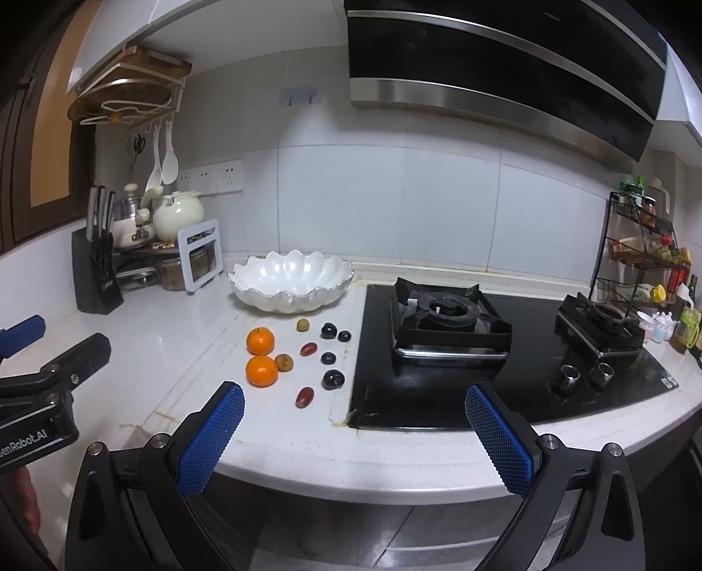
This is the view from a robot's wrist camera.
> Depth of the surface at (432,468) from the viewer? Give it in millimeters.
240 millimeters
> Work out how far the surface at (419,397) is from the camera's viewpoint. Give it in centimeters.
33.3 centimeters
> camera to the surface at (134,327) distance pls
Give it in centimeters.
45.0 centimeters
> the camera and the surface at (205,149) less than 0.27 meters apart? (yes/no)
No
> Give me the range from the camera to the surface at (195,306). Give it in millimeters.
558 millimeters
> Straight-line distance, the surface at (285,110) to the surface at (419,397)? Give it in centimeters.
72.8 centimeters
